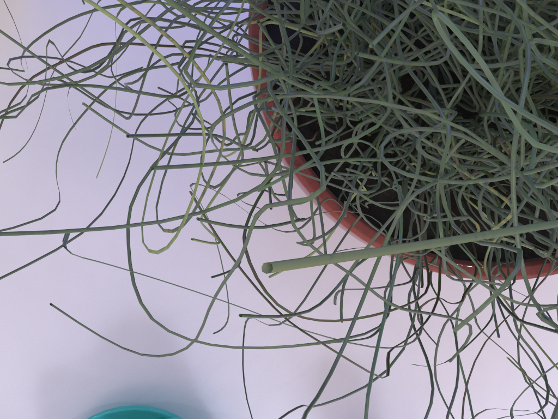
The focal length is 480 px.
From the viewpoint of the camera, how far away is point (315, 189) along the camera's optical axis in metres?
0.22

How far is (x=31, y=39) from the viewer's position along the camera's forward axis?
13.1 inches

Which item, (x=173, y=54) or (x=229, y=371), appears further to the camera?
(x=229, y=371)

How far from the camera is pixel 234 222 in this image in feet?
1.09

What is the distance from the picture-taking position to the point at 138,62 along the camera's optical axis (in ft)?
1.09

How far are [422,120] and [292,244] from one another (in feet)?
0.43

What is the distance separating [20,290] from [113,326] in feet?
0.22

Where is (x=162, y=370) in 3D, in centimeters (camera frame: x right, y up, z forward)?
(-8, -11, 33)

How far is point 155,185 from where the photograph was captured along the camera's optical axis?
33 cm

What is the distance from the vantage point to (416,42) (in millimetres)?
233

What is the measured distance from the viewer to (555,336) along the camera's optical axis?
332 millimetres

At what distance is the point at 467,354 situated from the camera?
0.33m

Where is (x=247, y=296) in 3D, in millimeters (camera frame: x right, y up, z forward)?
(-22, -60, 332)

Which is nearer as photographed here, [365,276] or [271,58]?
[271,58]

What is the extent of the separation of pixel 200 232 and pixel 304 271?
8 cm

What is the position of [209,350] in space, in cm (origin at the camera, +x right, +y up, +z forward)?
(-5, -10, 33)

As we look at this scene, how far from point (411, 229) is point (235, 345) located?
0.18 meters

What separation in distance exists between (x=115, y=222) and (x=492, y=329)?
0.27 m

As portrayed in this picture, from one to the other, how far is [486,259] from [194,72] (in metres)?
0.22

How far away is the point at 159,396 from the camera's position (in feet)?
1.09

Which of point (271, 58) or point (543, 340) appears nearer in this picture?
point (271, 58)
